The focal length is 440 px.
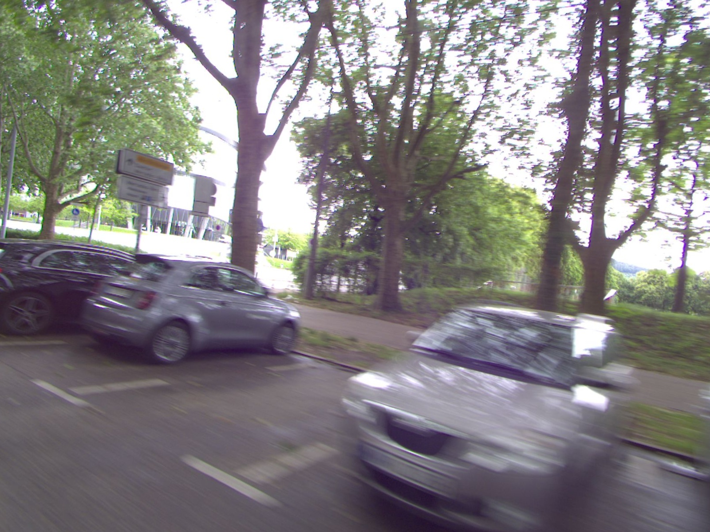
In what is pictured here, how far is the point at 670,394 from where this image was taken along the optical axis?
8314 mm

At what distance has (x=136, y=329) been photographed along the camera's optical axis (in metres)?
5.85

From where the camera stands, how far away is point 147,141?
28.9 metres

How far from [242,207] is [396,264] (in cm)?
731

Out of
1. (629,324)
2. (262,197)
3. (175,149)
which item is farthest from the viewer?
(175,149)

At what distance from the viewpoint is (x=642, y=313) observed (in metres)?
16.3

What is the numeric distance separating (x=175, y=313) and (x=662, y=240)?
73.9ft

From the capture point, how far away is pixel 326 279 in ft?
62.1

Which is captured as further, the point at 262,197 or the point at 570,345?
the point at 262,197

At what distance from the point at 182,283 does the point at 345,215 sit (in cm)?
1635

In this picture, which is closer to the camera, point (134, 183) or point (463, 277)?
point (134, 183)

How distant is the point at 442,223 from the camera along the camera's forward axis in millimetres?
23416

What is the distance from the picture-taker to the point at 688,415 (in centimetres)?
681

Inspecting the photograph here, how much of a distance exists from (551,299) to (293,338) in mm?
4576

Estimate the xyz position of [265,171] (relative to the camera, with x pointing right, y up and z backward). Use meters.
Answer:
(-2.16, 2.20, -10.80)

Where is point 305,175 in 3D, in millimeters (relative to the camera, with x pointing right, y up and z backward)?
(-2779, 4958, -25300)

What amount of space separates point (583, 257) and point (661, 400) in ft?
19.0

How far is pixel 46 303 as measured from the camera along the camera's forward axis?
6957 mm

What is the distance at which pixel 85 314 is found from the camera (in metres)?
6.47

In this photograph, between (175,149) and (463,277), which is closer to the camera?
(463,277)

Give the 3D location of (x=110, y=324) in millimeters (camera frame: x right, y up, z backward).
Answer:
(-3299, -765, -6087)

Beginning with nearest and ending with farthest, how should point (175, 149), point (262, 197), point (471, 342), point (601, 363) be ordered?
1. point (601, 363)
2. point (471, 342)
3. point (262, 197)
4. point (175, 149)

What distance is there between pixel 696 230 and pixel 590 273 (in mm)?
10875
